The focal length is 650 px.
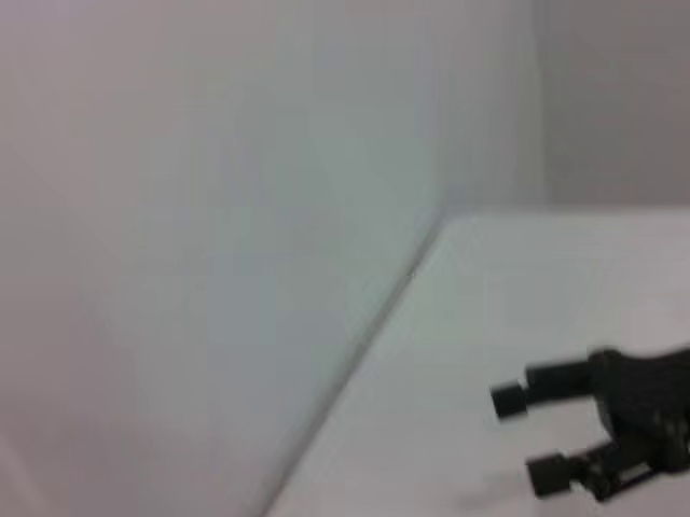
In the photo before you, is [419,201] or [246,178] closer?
[246,178]

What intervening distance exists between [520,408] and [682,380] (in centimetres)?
8.0

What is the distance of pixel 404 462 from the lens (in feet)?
1.561

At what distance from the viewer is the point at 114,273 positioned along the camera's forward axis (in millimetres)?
380

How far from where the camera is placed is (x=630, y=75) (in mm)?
1021

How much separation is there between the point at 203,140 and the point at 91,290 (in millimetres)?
129

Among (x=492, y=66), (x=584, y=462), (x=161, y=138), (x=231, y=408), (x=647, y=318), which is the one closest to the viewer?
(x=584, y=462)

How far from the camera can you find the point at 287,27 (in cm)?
51.1

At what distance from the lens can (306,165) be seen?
1.792ft

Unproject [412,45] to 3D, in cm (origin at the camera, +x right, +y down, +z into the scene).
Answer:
(7.9, -22.9, 70.0)

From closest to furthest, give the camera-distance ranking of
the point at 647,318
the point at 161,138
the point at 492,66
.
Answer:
the point at 161,138 → the point at 647,318 → the point at 492,66

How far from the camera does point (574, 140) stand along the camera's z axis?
111.5cm

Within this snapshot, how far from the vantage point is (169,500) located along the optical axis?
1.407 ft

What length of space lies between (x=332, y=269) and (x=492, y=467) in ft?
0.723

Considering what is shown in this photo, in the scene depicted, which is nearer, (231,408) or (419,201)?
(231,408)

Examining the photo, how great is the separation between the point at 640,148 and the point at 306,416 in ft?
2.627

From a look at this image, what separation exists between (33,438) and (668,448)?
30.7 centimetres

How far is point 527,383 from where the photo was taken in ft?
1.180

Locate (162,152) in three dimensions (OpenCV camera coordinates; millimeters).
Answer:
(-108, -67, 406)

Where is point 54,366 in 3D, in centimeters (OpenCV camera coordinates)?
(-14.9, 5.5, 34.8)

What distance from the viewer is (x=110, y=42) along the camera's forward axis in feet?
1.209

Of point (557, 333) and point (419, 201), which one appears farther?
point (419, 201)

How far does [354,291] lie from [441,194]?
0.758ft
